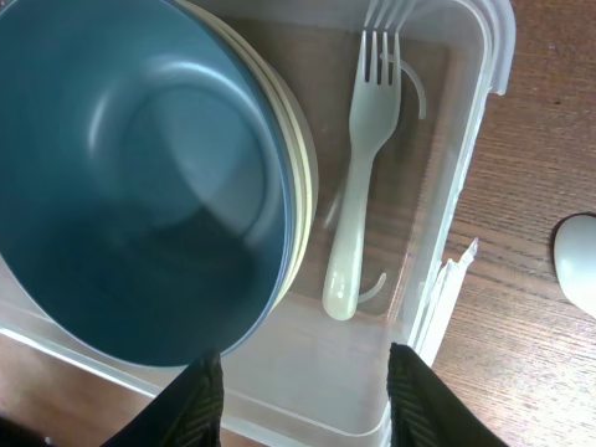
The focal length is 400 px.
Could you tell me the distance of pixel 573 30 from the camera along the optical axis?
0.578 feet

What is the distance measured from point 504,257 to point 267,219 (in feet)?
0.432

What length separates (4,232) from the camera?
20.4cm

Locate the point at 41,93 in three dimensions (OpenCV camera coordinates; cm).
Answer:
(-13.0, -6.6, 20.1)

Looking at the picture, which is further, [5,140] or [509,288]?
[509,288]

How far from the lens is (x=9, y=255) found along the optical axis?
204mm

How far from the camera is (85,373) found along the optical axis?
14.67 inches

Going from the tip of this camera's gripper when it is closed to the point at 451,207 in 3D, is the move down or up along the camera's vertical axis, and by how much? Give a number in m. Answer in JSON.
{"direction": "up", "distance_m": 0.043}

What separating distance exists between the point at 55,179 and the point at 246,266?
0.118 meters

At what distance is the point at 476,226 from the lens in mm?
216

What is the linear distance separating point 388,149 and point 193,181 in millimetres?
117

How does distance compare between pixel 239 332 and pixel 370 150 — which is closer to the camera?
pixel 239 332

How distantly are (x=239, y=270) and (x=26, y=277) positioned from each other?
111mm

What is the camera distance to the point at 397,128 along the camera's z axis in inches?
8.40

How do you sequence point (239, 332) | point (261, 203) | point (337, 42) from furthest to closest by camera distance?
point (261, 203)
point (337, 42)
point (239, 332)

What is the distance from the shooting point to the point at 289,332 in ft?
0.857

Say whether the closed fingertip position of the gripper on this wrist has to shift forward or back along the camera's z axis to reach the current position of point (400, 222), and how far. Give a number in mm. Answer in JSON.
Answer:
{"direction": "forward", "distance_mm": 133}

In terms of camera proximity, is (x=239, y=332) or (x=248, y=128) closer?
(x=239, y=332)

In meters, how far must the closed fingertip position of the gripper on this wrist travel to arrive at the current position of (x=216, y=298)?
0.137

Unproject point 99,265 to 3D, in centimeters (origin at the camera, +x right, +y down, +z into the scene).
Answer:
(-11.6, 2.4, 23.3)

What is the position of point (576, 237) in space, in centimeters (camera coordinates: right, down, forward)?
(13.9, 0.7, 20.0)

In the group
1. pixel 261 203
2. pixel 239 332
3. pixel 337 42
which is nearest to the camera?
pixel 239 332

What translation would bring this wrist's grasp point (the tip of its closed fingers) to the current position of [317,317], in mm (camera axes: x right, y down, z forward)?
(14, 27, 170)

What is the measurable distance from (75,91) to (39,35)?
0.035 m

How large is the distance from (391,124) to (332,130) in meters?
0.033

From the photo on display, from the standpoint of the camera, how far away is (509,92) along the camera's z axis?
191 millimetres

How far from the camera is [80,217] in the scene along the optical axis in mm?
234
